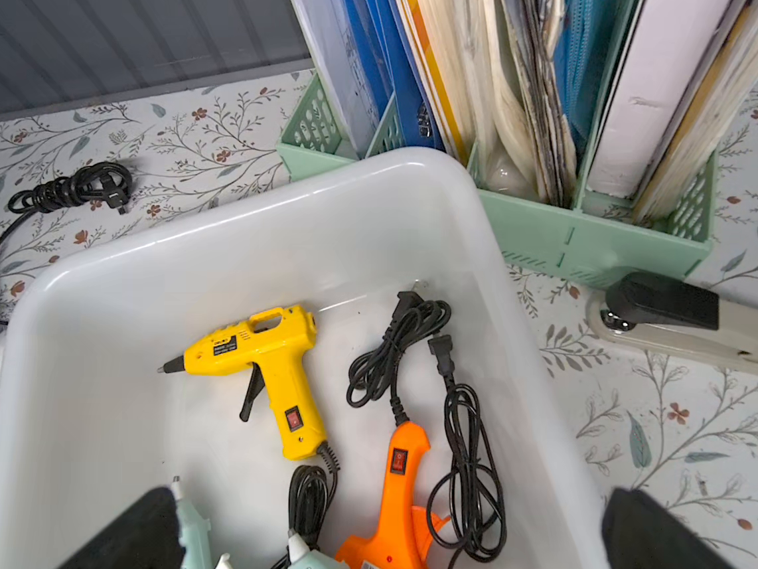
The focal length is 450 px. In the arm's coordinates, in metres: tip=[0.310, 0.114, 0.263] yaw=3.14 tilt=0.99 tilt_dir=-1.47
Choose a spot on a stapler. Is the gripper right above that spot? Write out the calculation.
Stapler: pixel (656, 313)
Spot straight below the gripper: (456, 525)
Gap right in the image ~ 0.146 m
Gap up in the image ~ 0.119 m
Image right, in the arm's axes = (cos(yaw), sin(yaw)) = (cos(3.14), sin(3.14)) = (-1.000, 0.002)
Image up, in the arm's axes = (-sin(yaw), cos(yaw)) = (-0.002, -1.000)
Move = gap right * image right + gap up * image up = 0.146 * (-1.000, 0.002) + 0.119 * (-0.002, -1.000) = (-0.146, -0.119) m
New position = tip + move = (0.310, 0.114) + (-0.146, -0.119) = (0.164, -0.005) m
Length of the move = sqrt((-0.146)**2 + (-0.119)**2) = 0.188 m
Lined up (within 0.02 m)? 0.188 >= 0.02, so no
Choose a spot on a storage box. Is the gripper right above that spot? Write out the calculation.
Storage box: pixel (103, 427)
Spot straight below the gripper: (456, 525)
Gap right in the image ~ -0.240 m
Gap up in the image ~ 0.055 m
Image right, in the arm's axes = (cos(yaw), sin(yaw)) = (cos(3.14), sin(3.14)) = (-1.000, 0.002)
Image up, in the arm's axes = (-sin(yaw), cos(yaw)) = (-0.002, -1.000)
Move = gap right * image right + gap up * image up = -0.240 * (-1.000, 0.002) + 0.055 * (-0.002, -1.000) = (0.240, -0.055) m
New position = tip + move = (0.310, 0.114) + (0.240, -0.055) = (0.550, 0.059) m
Length of the move = sqrt(0.240**2 + (-0.055)**2) = 0.246 m
Lined up (within 0.02 m)? 0.246 >= 0.02, so no
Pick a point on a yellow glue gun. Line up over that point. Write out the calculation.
Yellow glue gun: pixel (271, 341)
Spot straight below the gripper: (456, 525)
Gap right in the image ~ -0.139 m
Gap up in the image ~ 0.120 m
Image right, in the arm's axes = (cos(yaw), sin(yaw)) = (cos(3.14), sin(3.14)) = (-1.000, 0.002)
Image up, in the arm's axes = (-sin(yaw), cos(yaw)) = (-0.002, -1.000)
Move = gap right * image right + gap up * image up = -0.139 * (-1.000, 0.002) + 0.120 * (-0.002, -1.000) = (0.139, -0.120) m
New position = tip + move = (0.310, 0.114) + (0.139, -0.120) = (0.449, -0.006) m
Length of the move = sqrt(0.139**2 + (-0.120)**2) = 0.184 m
Lined up to begin with (within 0.02 m)? 0.184 >= 0.02, so no
